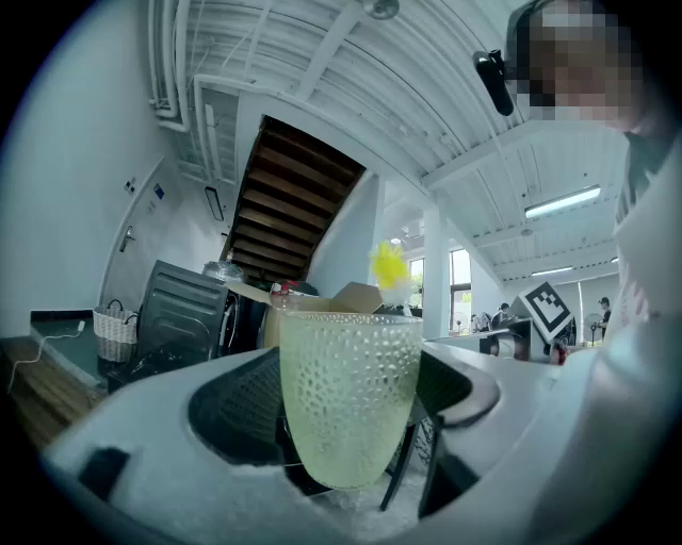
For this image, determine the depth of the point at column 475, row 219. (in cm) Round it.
214 centimeters
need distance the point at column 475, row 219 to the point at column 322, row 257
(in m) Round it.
2.56 meters
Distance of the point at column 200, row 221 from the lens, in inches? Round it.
107 inches
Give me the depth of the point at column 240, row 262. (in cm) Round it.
228 centimeters
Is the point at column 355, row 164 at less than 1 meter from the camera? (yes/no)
no
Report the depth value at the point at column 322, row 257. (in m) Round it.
2.38 meters
